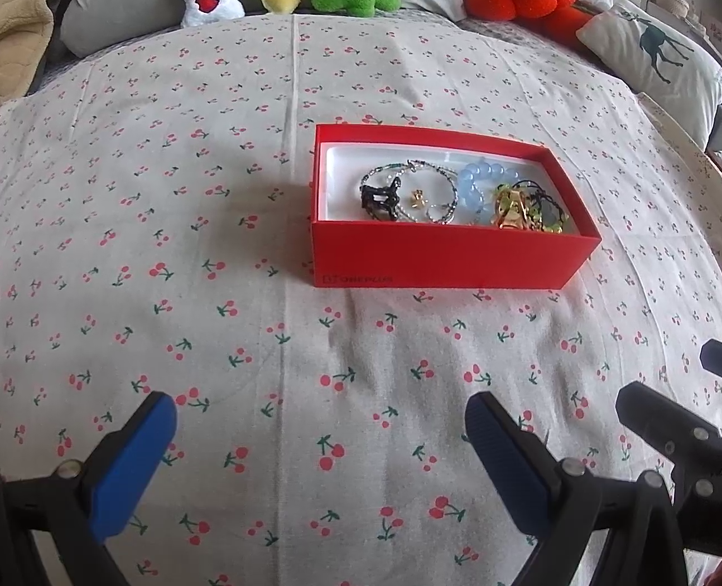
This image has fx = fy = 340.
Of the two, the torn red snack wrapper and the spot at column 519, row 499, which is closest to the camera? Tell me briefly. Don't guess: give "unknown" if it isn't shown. unknown
